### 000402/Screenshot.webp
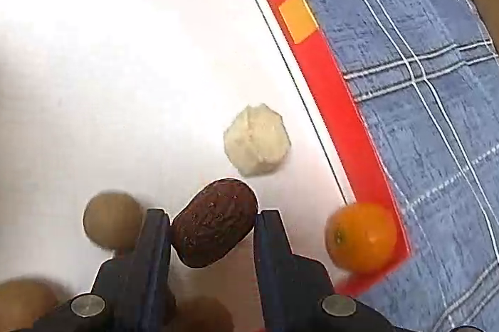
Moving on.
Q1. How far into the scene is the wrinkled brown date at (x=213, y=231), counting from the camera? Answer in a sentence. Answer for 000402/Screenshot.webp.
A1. The distance from the camera to the wrinkled brown date at (x=213, y=231) comes out to 11.3cm.

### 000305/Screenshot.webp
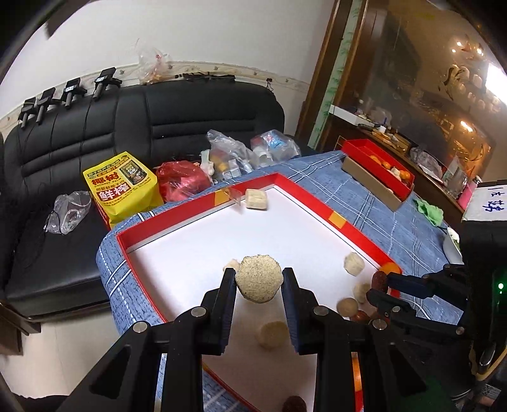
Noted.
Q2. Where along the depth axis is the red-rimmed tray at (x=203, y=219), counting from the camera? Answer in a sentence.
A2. The z-distance from the camera to the red-rimmed tray at (x=203, y=219) is 22.8cm.

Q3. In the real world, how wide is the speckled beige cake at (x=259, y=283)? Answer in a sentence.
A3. The real-world width of the speckled beige cake at (x=259, y=283) is close to 2.7cm.

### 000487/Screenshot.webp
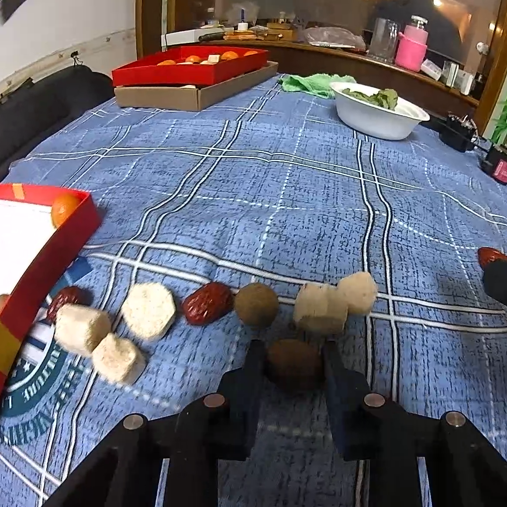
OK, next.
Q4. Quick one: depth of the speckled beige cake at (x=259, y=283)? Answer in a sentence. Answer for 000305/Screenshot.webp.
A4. The camera is separated from the speckled beige cake at (x=259, y=283) by 10.8cm.

